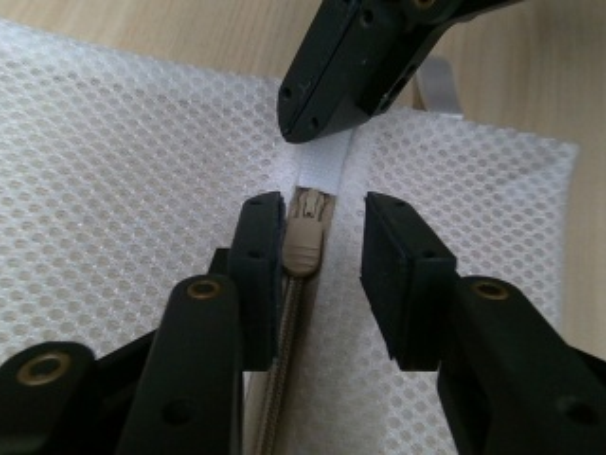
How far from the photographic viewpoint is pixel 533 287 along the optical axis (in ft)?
0.403

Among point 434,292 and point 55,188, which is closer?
point 434,292

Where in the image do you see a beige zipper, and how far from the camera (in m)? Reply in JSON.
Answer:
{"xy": [279, 380], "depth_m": 0.104}

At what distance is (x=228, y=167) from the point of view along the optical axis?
123 mm

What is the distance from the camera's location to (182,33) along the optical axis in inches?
5.35

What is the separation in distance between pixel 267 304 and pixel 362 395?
0.053m

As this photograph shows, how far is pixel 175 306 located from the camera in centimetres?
6.0

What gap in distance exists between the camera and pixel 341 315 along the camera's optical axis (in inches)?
4.46

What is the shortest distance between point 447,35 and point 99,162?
0.129 metres

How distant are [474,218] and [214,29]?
10.6cm

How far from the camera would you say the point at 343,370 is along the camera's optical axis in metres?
0.109

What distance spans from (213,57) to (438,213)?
0.289ft

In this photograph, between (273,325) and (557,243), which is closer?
(273,325)

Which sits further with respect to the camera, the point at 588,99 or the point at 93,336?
the point at 588,99

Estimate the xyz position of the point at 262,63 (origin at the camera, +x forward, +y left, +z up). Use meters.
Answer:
(0.137, 0.014, 0.055)

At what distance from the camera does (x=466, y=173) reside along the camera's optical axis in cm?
13.1

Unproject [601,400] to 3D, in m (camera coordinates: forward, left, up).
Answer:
(0.045, -0.032, -0.019)

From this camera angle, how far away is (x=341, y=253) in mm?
118
